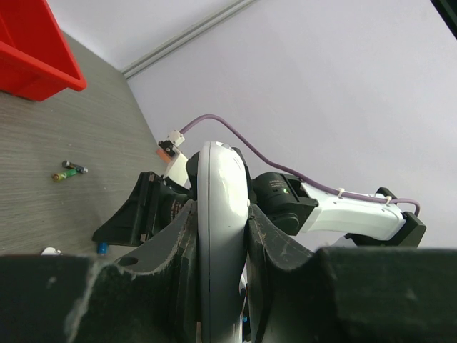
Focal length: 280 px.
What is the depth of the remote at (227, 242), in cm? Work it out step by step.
Real size ≈ 1.7 cm
Opposite edges: (198, 242), (245, 242)
Apparent size = 245 − 198 = 47 px
Depth = focal length × real size / apparent size = 280 × 1.7 / 47 = 10.1 cm
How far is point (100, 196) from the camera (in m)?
0.464
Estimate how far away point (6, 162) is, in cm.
32.5
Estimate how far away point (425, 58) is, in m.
0.796
